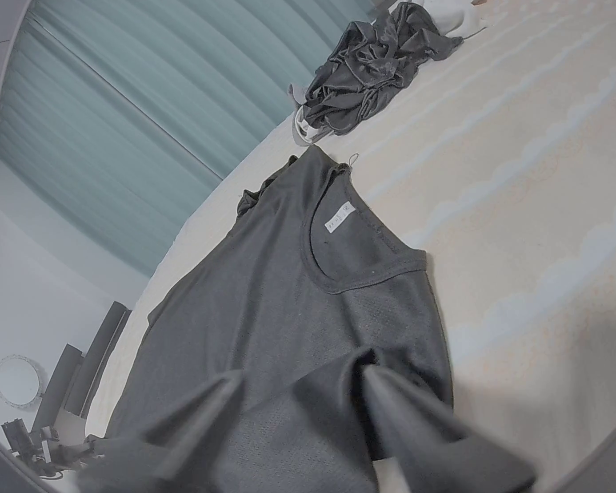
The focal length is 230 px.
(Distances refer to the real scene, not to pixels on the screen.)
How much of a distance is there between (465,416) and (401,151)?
8.83 inches

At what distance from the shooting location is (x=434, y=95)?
9.42 inches

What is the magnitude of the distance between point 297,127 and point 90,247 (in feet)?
8.893

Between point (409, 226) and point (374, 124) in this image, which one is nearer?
point (409, 226)

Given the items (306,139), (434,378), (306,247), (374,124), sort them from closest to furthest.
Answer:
(434,378), (306,247), (374,124), (306,139)

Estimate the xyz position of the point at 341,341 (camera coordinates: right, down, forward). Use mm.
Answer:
(20, 57, 132)

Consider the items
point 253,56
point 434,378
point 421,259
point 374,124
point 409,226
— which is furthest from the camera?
point 253,56

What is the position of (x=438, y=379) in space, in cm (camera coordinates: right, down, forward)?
(5.6, 5.6, 8.2)

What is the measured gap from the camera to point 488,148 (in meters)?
0.140

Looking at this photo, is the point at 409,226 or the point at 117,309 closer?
the point at 409,226

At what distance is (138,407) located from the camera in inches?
10.51

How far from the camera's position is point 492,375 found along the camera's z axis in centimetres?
7.1

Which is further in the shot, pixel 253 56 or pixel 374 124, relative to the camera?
pixel 253 56

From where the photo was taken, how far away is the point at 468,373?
0.079 meters

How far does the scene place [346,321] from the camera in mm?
139

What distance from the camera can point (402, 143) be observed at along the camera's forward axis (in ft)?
0.743

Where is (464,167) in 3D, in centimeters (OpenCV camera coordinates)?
(11.7, -5.9, 14.8)

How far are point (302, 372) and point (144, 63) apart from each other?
2.011 meters

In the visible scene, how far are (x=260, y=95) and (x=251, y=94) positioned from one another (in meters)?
0.062

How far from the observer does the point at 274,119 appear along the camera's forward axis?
1.470m

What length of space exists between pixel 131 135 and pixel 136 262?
145.8 cm

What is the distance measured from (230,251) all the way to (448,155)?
32.1 centimetres

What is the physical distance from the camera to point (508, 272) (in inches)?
3.57
